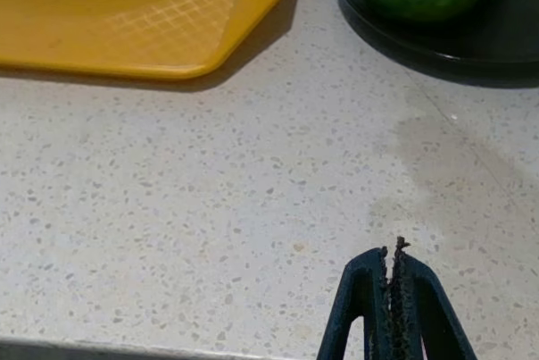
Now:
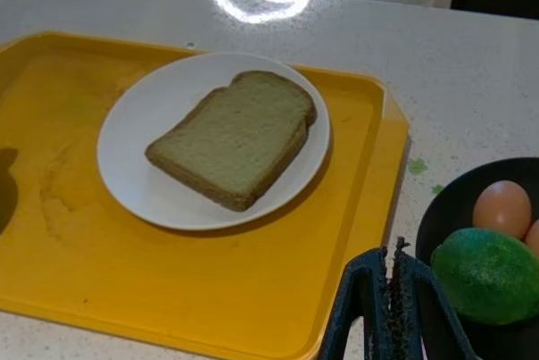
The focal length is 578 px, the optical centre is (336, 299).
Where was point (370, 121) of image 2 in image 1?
out of view
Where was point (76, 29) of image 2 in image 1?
out of view
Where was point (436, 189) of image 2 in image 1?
out of view
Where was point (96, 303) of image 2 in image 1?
out of view
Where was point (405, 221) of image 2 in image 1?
out of view
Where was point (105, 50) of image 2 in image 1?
out of view
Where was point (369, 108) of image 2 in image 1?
out of view
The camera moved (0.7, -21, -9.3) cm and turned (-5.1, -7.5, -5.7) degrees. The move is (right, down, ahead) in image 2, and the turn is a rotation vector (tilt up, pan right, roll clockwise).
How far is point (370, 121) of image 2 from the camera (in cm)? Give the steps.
Same point in image 1: out of view, so can't triangulate
Estimated depth ~ 52.9 cm
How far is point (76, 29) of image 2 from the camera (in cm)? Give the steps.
Same point in image 1: out of view, so can't triangulate
Estimated depth ~ 59.2 cm
